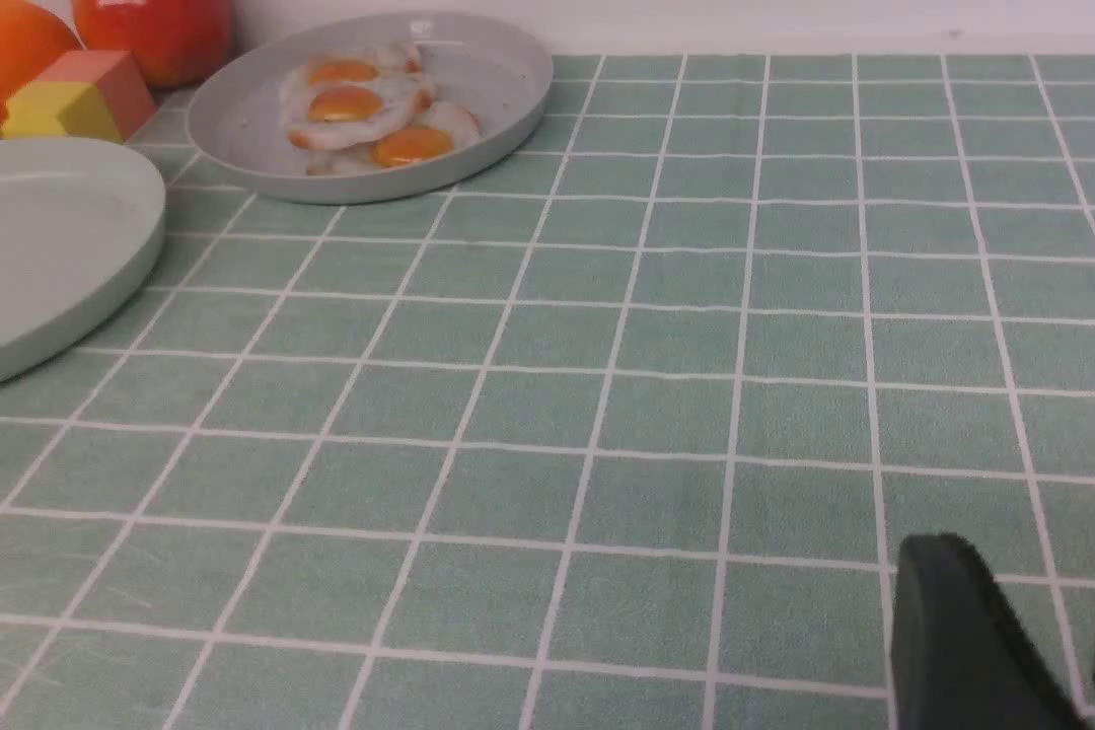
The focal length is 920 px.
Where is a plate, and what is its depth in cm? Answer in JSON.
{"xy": [489, 64], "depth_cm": 54.0}
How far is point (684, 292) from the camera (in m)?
0.381
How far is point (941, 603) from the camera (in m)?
0.094
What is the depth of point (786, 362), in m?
0.348
